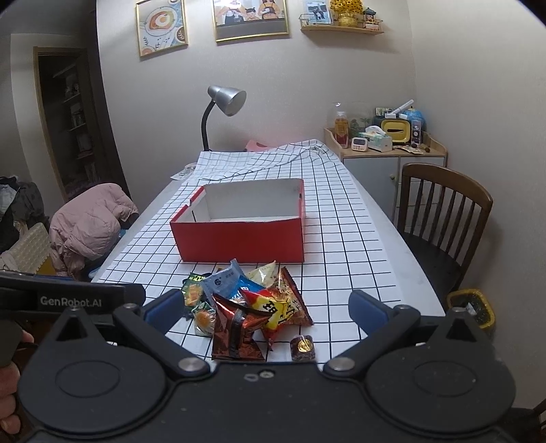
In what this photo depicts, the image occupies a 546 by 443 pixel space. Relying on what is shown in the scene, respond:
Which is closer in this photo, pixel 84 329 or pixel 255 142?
pixel 84 329

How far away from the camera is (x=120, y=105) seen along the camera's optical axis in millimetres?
1198

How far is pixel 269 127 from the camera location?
1.319 metres

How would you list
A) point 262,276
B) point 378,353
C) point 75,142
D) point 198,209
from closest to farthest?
point 378,353 < point 262,276 < point 198,209 < point 75,142

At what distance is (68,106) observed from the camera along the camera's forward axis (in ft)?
7.708

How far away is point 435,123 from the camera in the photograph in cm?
106.2

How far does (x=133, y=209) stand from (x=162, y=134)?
1.528 feet

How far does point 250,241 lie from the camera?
507 mm

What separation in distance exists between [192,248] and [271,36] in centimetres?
119.1

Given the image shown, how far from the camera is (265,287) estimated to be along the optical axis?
0.433 m

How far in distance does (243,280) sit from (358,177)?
87.5 cm

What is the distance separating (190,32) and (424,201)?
1491 millimetres

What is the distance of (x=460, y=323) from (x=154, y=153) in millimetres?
1588

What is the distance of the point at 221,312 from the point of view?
33.8cm

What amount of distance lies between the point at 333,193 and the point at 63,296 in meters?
0.790

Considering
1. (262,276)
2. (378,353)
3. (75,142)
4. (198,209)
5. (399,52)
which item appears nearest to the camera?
(378,353)

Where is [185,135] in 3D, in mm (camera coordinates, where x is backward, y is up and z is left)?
(-1323, 546, 470)

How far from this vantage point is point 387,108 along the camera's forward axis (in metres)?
1.223

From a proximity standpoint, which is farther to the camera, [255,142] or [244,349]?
[255,142]

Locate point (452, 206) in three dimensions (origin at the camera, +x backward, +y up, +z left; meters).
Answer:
(-0.865, 0.106, -0.778)

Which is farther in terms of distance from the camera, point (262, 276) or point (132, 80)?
point (132, 80)

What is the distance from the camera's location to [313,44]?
3.509 feet

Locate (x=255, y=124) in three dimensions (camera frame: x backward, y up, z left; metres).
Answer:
(-1.312, 0.587, 0.073)
